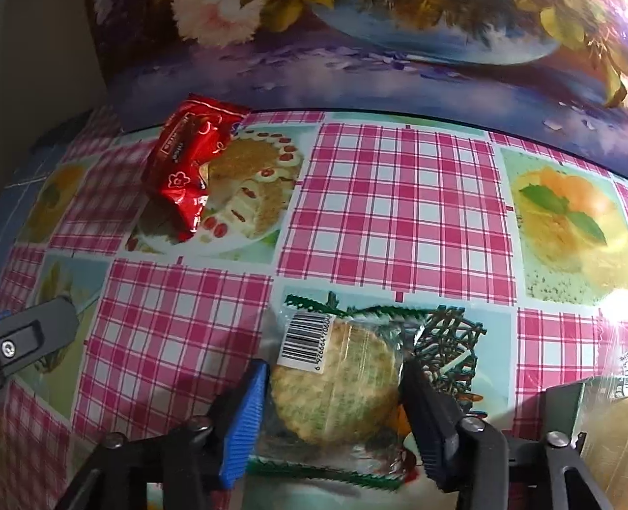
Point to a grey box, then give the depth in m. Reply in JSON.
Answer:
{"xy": [567, 406], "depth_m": 0.077}

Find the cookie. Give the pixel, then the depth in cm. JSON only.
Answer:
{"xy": [340, 382], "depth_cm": 10.3}

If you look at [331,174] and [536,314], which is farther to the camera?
[331,174]

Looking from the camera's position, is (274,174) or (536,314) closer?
(536,314)

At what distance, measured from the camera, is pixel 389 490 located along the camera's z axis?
0.313 ft

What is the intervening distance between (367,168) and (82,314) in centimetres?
21.8

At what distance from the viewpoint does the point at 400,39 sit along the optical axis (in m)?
0.160

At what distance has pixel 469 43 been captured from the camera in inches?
5.74

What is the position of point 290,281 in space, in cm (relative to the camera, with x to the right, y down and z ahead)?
(-1.2, 1.3, 15.0)

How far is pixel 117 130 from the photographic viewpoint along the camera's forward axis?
0.928 feet

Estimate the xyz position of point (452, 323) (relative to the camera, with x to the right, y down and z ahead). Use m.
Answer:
(0.064, 0.031, 0.127)

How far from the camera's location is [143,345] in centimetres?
14.6

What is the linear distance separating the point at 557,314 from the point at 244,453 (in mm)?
158

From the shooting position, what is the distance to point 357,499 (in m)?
0.096

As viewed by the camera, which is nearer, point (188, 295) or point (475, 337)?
point (475, 337)

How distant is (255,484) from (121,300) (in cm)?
13.6

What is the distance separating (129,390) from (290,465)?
100mm

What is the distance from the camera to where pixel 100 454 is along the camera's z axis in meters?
0.054

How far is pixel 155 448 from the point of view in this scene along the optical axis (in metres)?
0.063
